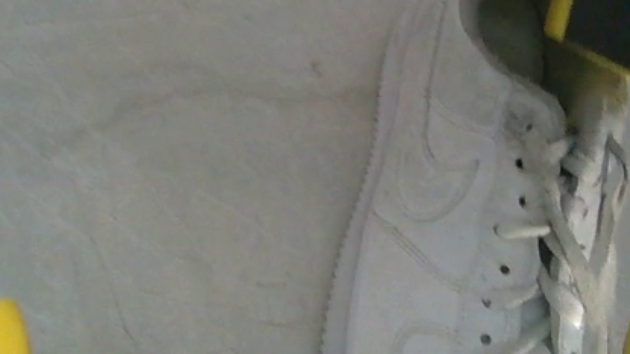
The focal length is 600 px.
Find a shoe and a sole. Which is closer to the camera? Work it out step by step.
Shoe: pixel (463, 351), depth ~ 21.3 cm
Sole: pixel (336, 318), depth ~ 25.8 cm
Comparison: 21.3 < 25.8
Closer to the camera: shoe
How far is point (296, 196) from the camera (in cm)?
28.3
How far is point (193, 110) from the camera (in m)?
0.285
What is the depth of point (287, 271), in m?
0.269
